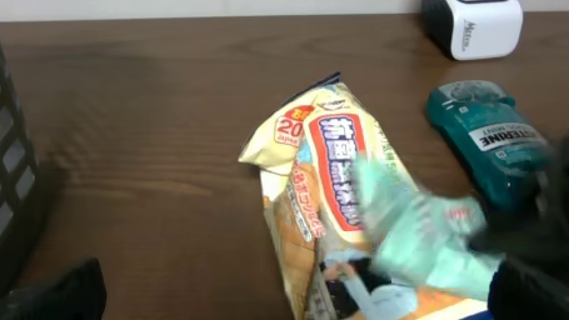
**how much distance between gripper fingers and the snack bag at (434,318)
[metres]**
0.148

